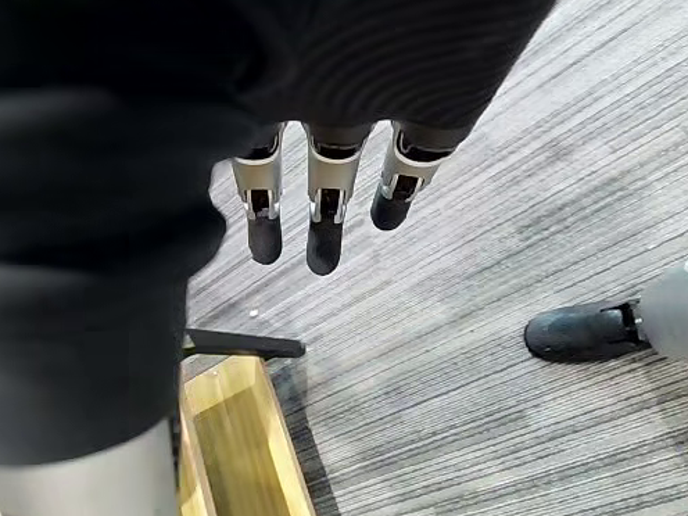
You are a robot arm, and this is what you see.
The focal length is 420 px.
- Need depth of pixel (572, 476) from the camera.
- 20.2 inches
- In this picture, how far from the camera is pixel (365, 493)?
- 24.1 inches
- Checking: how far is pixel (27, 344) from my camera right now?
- 1.8 inches
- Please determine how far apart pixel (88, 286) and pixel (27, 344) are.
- 0.4 inches
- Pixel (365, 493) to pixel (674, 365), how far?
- 16.5 inches
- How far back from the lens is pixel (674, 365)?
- 19.6 inches
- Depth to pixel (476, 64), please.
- 3.0 inches
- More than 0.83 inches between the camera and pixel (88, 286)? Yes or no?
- yes
